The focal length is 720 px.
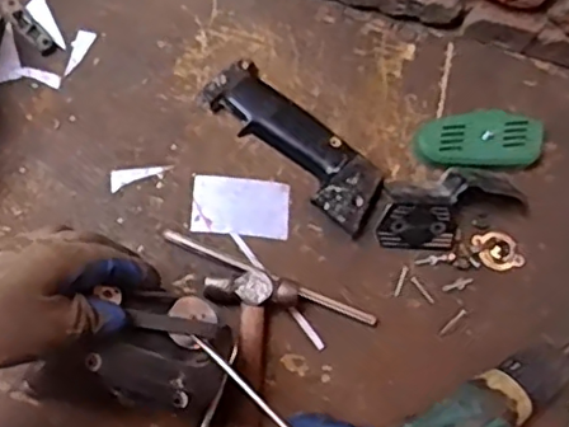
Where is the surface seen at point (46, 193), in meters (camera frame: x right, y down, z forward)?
(-0.203, -0.017, 0.596)

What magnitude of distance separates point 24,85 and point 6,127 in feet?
0.14

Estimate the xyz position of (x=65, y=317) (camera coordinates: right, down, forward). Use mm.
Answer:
(-127, 60, 401)

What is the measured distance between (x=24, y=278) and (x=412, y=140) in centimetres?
39.7

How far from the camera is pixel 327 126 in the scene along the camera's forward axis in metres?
0.66

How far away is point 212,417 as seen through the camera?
1.832ft

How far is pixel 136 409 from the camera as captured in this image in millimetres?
554

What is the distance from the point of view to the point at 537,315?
64.1 centimetres

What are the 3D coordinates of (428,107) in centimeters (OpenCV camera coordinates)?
(12.3, -9.3, 68.6)

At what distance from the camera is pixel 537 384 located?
0.58 meters

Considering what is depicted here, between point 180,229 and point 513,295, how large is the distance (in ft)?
0.92

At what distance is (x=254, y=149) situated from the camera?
2.098 ft

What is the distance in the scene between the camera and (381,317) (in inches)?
24.17

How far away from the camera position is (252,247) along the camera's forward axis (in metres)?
0.61

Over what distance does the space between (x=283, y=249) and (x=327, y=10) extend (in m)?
0.23

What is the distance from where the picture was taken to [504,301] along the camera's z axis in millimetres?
638

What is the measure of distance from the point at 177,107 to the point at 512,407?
359 millimetres
